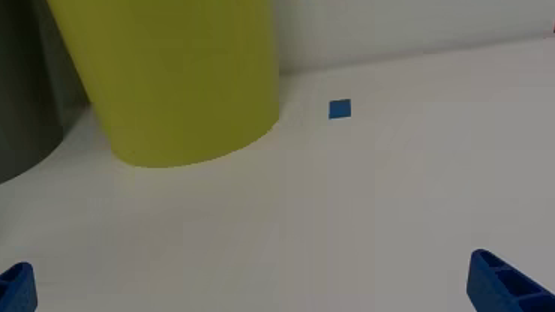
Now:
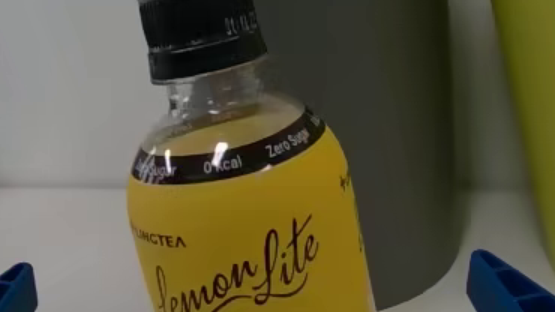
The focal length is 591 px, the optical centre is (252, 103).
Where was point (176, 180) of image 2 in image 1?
out of view
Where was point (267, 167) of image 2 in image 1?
out of view
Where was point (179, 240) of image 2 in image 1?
out of view
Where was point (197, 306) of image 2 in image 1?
out of view
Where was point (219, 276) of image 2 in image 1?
out of view
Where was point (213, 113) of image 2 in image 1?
out of view
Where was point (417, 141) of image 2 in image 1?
out of view
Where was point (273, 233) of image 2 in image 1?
out of view
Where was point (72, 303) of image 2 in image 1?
out of view
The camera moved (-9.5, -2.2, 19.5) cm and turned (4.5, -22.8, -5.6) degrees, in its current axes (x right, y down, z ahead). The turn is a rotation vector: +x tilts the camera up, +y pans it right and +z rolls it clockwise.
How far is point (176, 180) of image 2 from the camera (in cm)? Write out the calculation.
In image 1: out of view, so can't triangulate
Estimated depth ≈ 14.3 cm
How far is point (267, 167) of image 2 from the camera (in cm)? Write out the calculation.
In image 1: out of view, so can't triangulate
Estimated depth ≈ 14.0 cm
